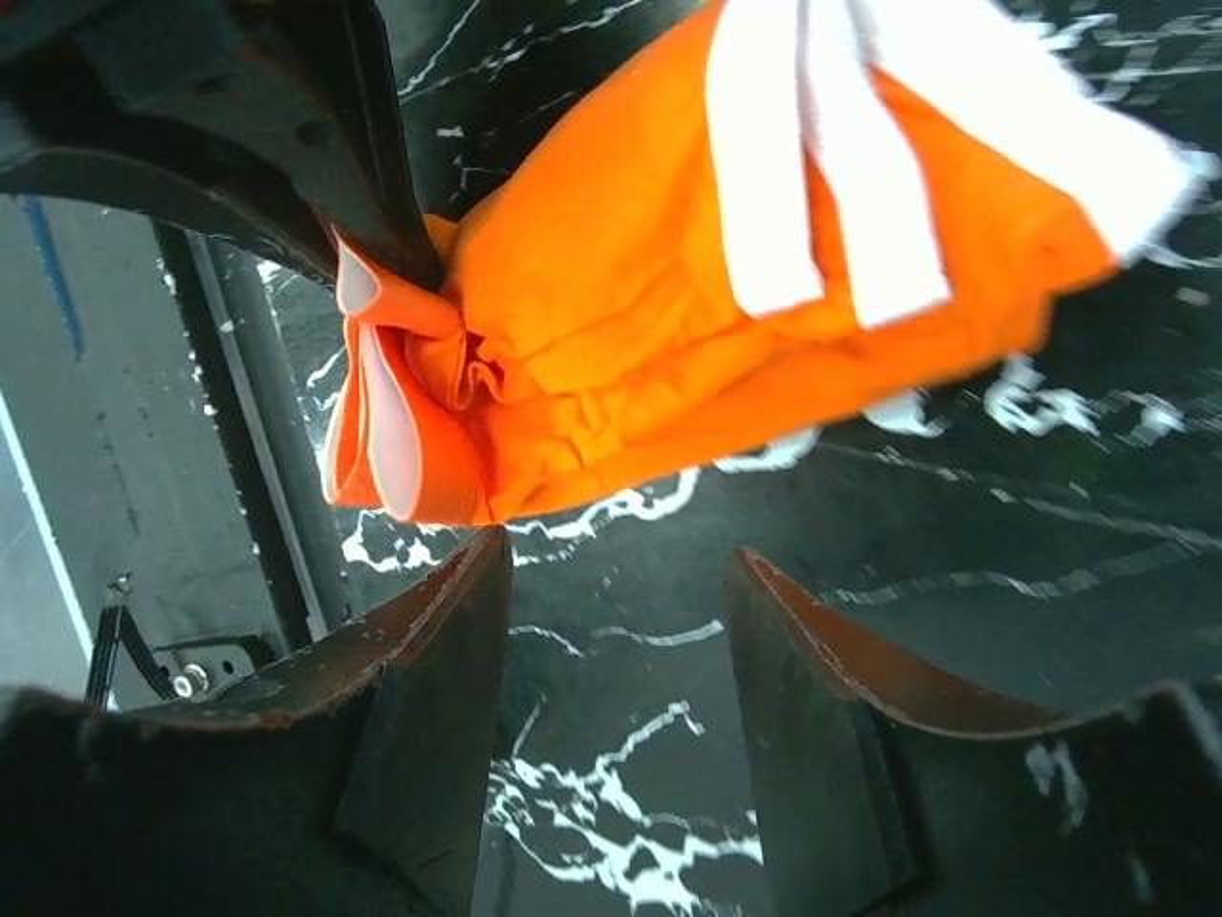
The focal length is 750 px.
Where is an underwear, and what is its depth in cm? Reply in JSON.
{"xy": [816, 209], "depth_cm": 15.6}
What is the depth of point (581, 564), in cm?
24.3
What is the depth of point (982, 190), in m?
0.147
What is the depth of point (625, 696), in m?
0.248
